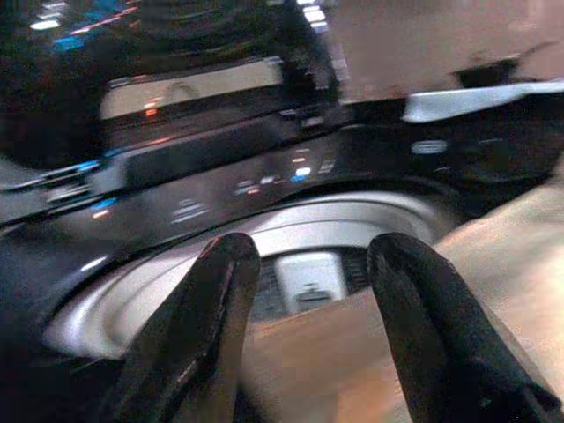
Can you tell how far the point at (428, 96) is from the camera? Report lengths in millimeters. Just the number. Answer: 451
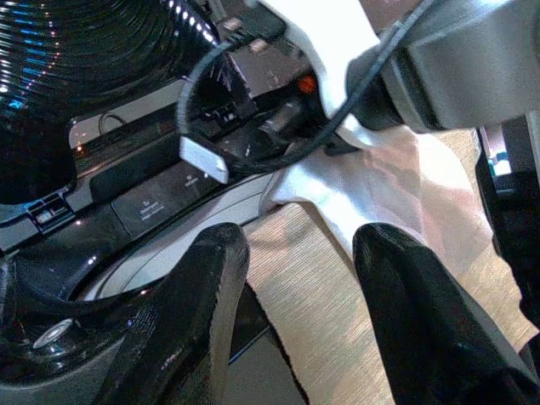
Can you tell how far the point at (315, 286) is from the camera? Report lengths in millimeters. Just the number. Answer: 227
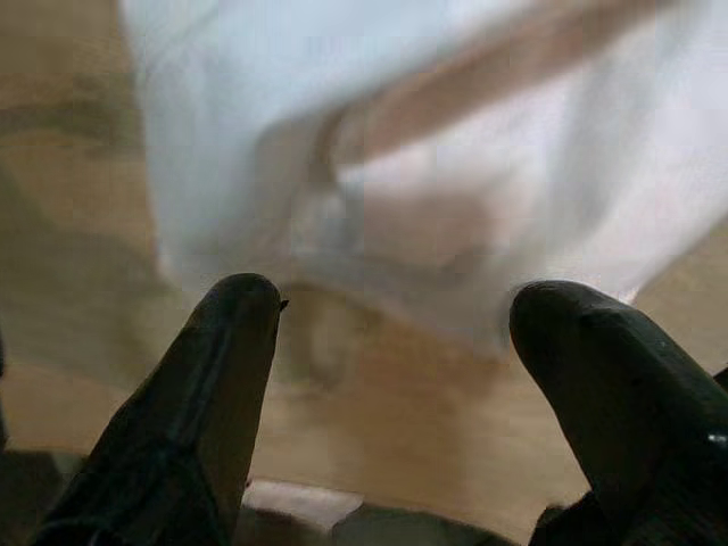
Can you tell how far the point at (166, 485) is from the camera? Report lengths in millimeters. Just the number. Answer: 55
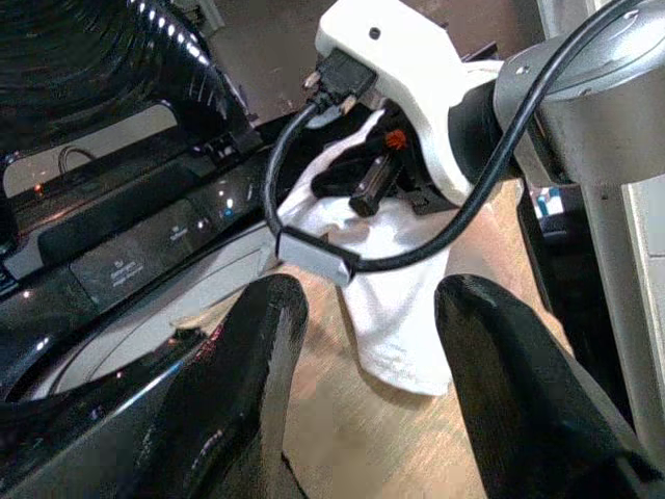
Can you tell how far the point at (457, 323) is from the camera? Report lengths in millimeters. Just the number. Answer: 91
